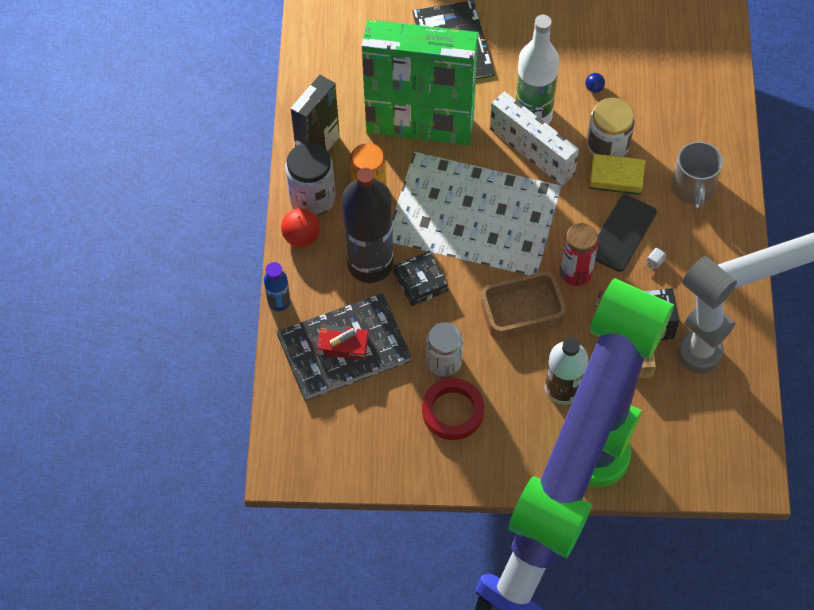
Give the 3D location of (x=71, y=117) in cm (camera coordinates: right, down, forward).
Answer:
(-83.6, -46.7, 411.6)

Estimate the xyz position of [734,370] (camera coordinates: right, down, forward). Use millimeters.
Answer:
(600, 120, 3018)

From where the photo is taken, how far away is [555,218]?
10.406ft

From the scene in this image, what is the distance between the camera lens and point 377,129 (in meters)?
3.25

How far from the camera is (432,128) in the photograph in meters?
3.21

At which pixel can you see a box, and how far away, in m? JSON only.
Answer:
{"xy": [419, 81], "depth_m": 3.083}

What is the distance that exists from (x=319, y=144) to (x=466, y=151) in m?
0.29

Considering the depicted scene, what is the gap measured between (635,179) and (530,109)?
244 mm

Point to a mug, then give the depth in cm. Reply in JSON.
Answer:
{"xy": [696, 173], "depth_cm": 321.1}

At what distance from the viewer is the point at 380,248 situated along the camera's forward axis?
3.00 meters

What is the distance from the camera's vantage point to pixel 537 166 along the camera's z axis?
3225 millimetres

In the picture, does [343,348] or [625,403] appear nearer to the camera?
[625,403]

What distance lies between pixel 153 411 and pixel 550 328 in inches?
43.30

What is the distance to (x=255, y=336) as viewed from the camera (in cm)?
382.9

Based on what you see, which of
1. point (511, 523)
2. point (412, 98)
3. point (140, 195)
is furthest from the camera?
point (140, 195)

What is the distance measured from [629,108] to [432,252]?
46.8 centimetres

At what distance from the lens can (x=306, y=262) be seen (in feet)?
10.27

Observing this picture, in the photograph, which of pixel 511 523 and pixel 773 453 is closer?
pixel 511 523

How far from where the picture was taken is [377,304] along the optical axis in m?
3.06
